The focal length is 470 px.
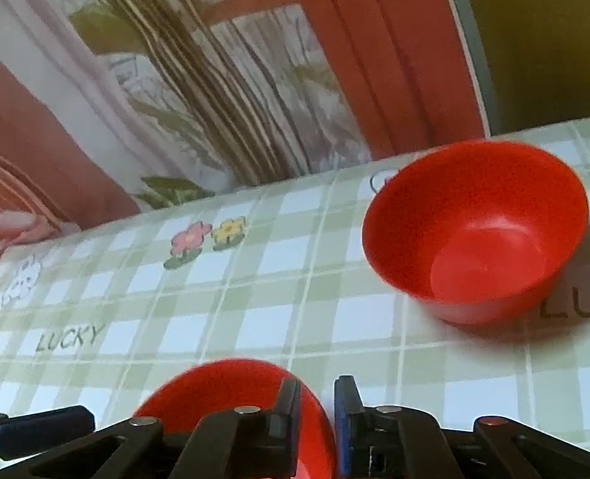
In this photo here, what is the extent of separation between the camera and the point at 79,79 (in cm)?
40.4

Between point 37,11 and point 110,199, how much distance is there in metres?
0.248

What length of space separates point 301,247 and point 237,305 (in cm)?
6.0

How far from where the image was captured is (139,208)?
1.788 ft

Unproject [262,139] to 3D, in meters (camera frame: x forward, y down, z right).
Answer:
(0.441, -0.093, -0.031)

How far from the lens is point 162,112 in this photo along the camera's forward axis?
1.398 feet

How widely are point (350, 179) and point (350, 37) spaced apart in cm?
11.2

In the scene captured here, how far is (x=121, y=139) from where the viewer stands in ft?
1.510

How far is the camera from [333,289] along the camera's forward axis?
11.57 inches

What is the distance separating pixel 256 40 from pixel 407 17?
118 mm

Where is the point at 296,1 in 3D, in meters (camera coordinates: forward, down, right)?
(0.325, -0.177, 0.000)

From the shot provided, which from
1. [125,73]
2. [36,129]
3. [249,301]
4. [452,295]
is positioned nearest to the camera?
[452,295]

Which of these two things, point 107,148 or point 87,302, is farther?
point 107,148

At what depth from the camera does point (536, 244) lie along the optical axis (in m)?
0.242

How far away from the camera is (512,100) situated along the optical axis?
0.364 metres

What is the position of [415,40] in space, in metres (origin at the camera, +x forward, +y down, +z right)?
(0.329, -0.150, 0.088)

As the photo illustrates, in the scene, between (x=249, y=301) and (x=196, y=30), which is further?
(x=196, y=30)

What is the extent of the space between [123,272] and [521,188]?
1.098 ft

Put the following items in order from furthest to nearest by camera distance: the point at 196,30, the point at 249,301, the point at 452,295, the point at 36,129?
the point at 36,129 > the point at 196,30 > the point at 249,301 > the point at 452,295

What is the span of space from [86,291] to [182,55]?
0.231 metres

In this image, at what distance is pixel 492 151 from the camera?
25.1 cm

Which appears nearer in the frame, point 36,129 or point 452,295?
point 452,295

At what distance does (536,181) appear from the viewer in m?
0.235
